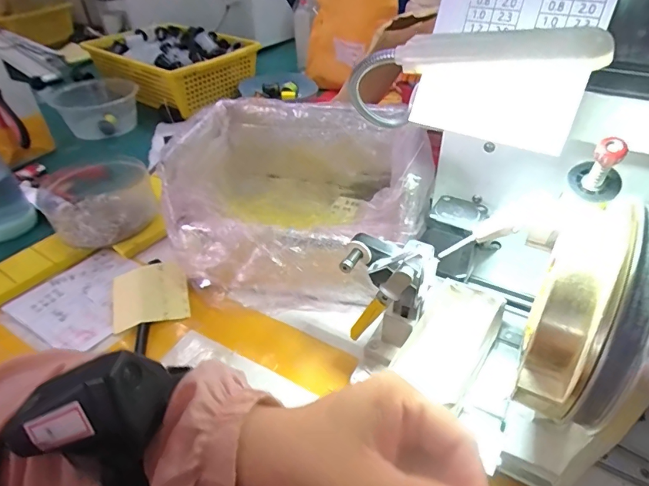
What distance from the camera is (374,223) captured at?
0.380 m

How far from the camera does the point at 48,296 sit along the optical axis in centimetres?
49.2

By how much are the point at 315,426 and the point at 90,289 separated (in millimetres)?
401

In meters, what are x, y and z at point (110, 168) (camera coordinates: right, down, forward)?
(-0.346, -0.120, 0.704)

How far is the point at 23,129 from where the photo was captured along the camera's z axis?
89.9cm

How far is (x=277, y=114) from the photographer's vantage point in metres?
0.498

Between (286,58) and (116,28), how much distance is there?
26.42 inches

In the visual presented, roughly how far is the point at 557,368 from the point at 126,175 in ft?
2.264

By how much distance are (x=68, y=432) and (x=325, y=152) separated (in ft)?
1.273

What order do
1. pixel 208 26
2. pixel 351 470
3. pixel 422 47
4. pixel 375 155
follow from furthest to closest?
1. pixel 208 26
2. pixel 375 155
3. pixel 422 47
4. pixel 351 470

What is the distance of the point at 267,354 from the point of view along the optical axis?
42.8cm

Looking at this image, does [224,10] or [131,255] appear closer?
[131,255]

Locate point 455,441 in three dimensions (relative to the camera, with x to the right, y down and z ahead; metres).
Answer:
(0.056, 0.085, 0.186)

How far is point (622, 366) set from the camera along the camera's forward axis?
17.8 centimetres

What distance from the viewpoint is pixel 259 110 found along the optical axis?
504mm

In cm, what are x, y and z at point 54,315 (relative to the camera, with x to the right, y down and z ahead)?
(-29.4, 7.9, 47.4)

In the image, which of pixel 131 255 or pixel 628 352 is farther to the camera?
pixel 131 255

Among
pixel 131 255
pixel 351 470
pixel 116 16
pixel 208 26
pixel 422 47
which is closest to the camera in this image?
pixel 351 470

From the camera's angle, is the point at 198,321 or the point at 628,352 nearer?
the point at 628,352

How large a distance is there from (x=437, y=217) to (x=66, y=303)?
1.350 feet

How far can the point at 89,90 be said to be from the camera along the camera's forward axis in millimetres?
1067

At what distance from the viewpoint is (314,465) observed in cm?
17.9

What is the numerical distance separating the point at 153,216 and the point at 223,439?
40.9 cm
